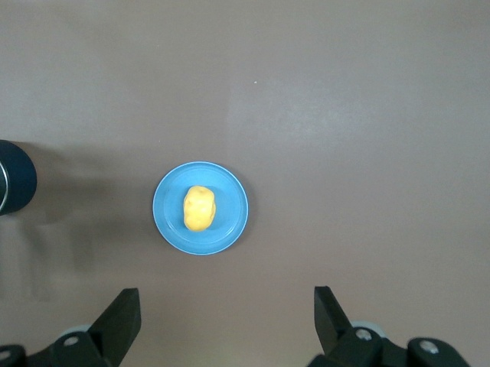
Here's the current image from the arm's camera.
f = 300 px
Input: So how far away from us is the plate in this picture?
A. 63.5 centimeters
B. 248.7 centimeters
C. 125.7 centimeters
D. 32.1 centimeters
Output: A.
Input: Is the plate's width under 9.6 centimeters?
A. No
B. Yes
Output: A.
